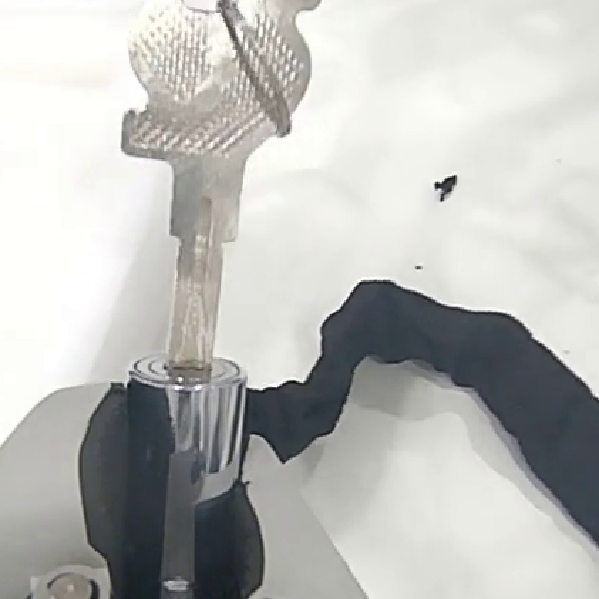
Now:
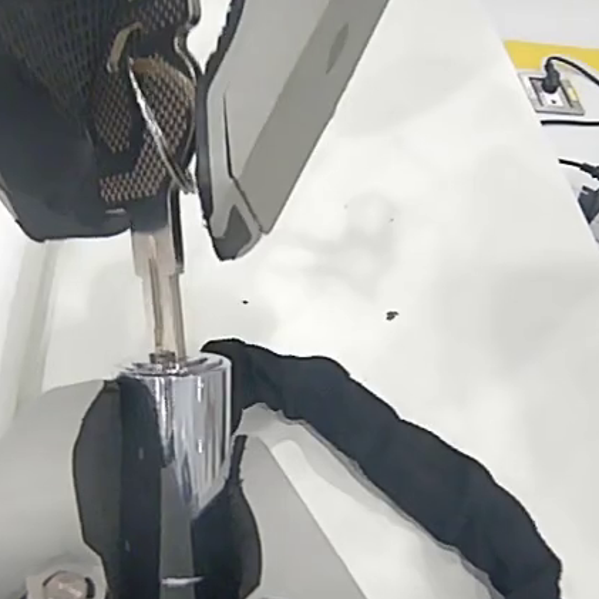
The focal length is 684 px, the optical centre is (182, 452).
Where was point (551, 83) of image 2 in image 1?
out of view
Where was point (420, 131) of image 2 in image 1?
out of view
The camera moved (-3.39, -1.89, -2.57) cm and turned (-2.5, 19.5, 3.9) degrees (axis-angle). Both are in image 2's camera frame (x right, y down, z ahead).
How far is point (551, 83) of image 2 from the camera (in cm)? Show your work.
Same point in image 1: out of view, so can't triangulate
Depth ≈ 142.6 cm
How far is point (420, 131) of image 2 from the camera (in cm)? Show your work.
Same point in image 1: out of view, so can't triangulate
Depth ≈ 37.1 cm
